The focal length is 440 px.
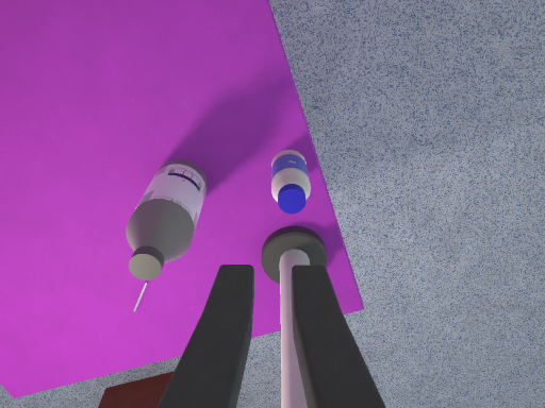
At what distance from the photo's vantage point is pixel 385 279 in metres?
1.44

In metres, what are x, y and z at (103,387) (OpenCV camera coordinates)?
(-0.643, 0.700, 1.673)

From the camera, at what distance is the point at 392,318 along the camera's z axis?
59.70 inches

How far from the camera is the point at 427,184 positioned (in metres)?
1.28

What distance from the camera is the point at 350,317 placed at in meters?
1.51

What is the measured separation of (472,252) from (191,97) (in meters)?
1.17

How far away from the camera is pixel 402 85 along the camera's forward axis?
114.8 cm

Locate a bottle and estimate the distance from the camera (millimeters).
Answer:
(165, 218), 431 millimeters

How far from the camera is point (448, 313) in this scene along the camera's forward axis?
1.51 metres

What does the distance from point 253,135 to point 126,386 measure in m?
1.45

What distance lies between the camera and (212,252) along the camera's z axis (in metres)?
0.61

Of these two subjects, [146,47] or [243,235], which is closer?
[146,47]

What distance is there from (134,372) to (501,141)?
1.46 meters

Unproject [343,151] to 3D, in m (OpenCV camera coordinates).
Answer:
(0.199, -0.148, 1.233)

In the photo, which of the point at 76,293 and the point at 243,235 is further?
the point at 76,293

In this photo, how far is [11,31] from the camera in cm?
47.9

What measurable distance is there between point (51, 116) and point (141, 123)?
0.11m

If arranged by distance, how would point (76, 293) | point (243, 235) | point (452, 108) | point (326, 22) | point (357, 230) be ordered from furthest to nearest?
point (357, 230)
point (452, 108)
point (326, 22)
point (76, 293)
point (243, 235)
